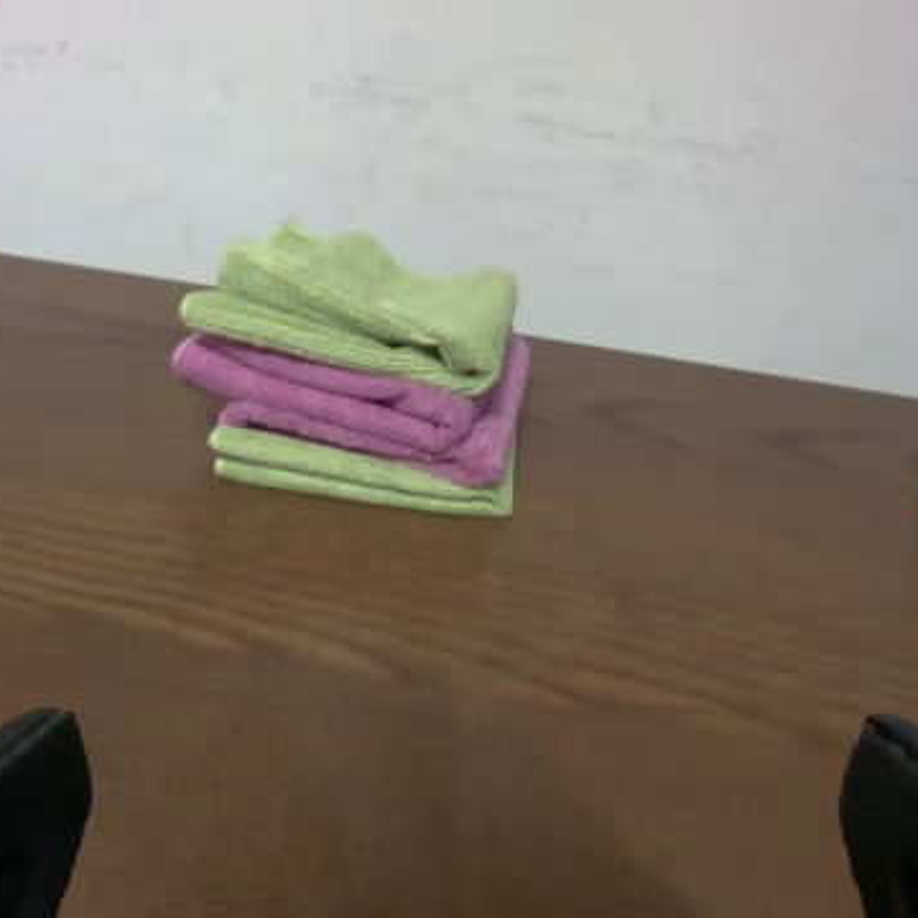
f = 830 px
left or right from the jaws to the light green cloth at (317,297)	left
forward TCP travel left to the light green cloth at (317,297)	31.2 centimeters
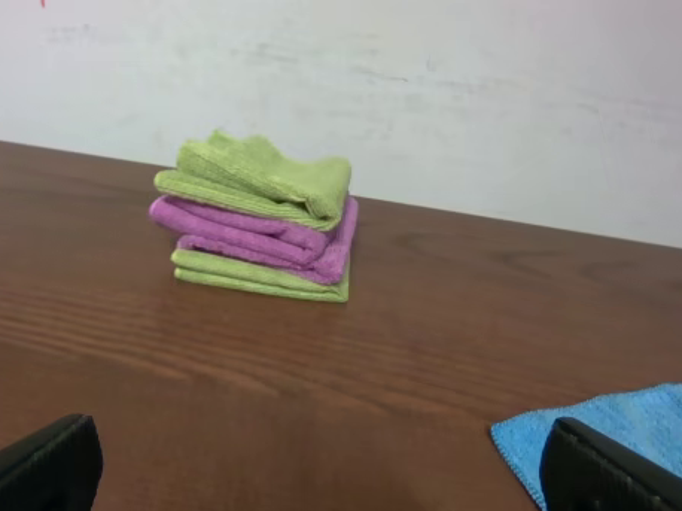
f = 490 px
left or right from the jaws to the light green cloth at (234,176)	left
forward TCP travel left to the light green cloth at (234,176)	31.2 centimeters
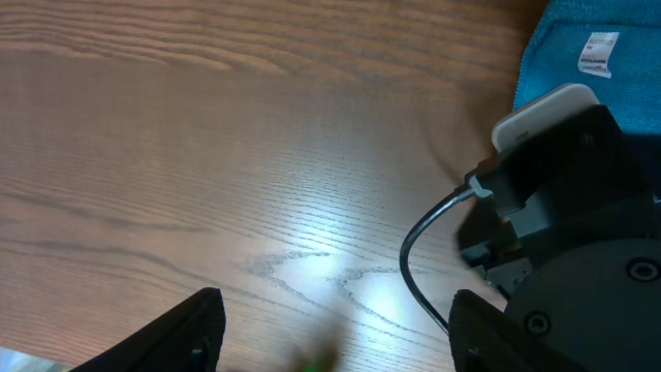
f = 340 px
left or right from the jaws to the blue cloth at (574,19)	right
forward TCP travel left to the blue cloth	21.7 centimeters
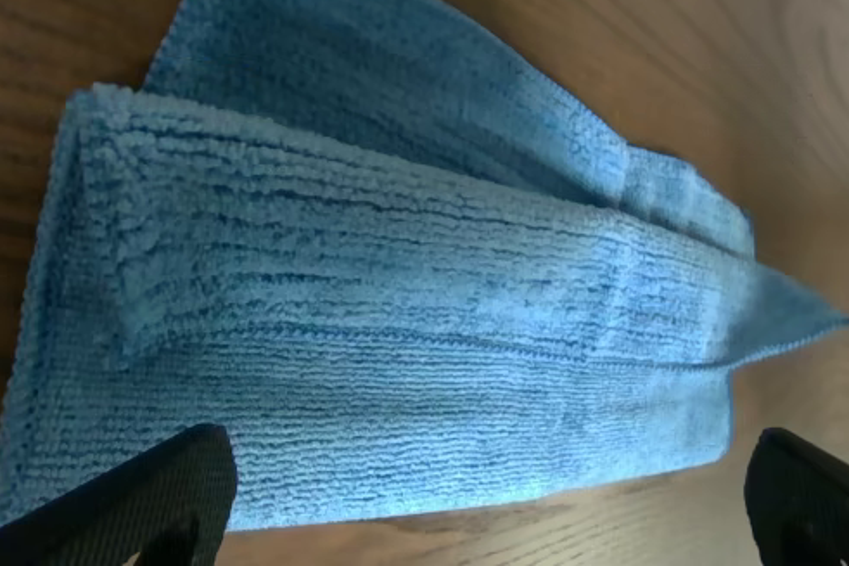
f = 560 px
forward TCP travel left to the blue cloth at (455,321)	6.1 centimeters
